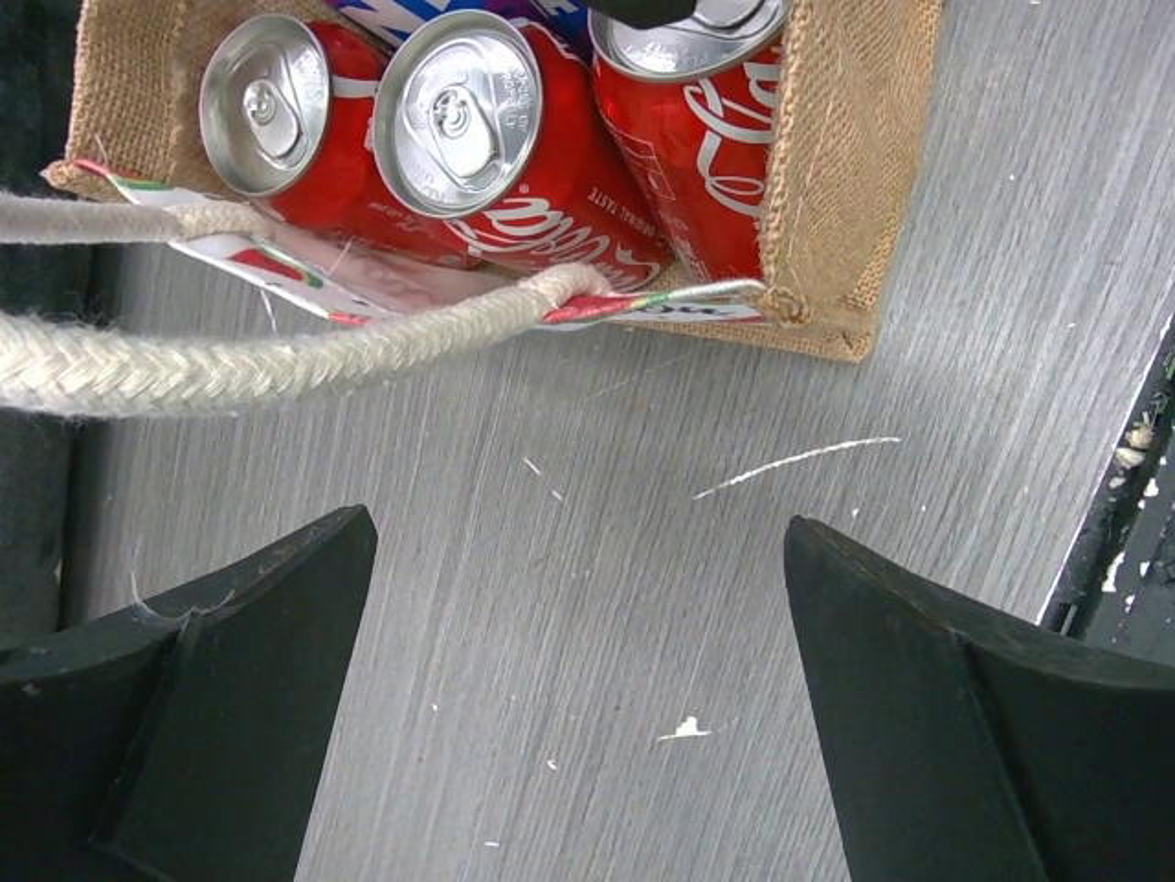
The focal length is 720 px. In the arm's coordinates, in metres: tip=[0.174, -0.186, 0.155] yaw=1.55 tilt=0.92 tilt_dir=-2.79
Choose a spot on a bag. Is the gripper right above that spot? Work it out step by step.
Bag: at (136, 92)
Going straight down, the gripper lands at: (739, 472)
Offset right in the picture: about -0.141 m
Offset up in the picture: about 0.114 m
Picture right, in the arm's axes = (cos(yaw), sin(yaw)) = (cos(1.55), sin(1.55)) = (0.021, 1.000)
Picture up, in the arm's axes = (-sin(yaw), cos(yaw)) = (-1.000, 0.021)
Move = offset right * picture right + offset up * picture up = -0.141 * (0.021, 1.000) + 0.114 * (-1.000, 0.021) = (-0.117, -0.139) m
Goal = tip + move = (0.174, -0.186) + (-0.117, -0.139) = (0.057, -0.325) m
Length of the move = sqrt((-0.117)^2 + (-0.139)^2) = 0.182 m
Lined up (within 0.02 m)? 0.182 >= 0.02, so no
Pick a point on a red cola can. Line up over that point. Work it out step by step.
Red cola can: at (496, 147)
Going straight down, the gripper lands at: (739, 472)
Offset right in the picture: about -0.037 m
Offset up in the picture: about 0.091 m
Picture right, in the arm's axes = (cos(yaw), sin(yaw)) = (cos(1.55), sin(1.55)) = (0.021, 1.000)
Picture up, in the arm's axes = (-sin(yaw), cos(yaw)) = (-1.000, 0.021)
Move = offset right * picture right + offset up * picture up = -0.037 * (0.021, 1.000) + 0.091 * (-1.000, 0.021) = (-0.092, -0.035) m
Goal = tip + move = (0.174, -0.186) + (-0.092, -0.035) = (0.082, -0.221) m
Length of the move = sqrt((-0.092)^2 + (-0.035)^2) = 0.098 m
Lined up before moving (within 0.02 m)? 0.098 >= 0.02, so no
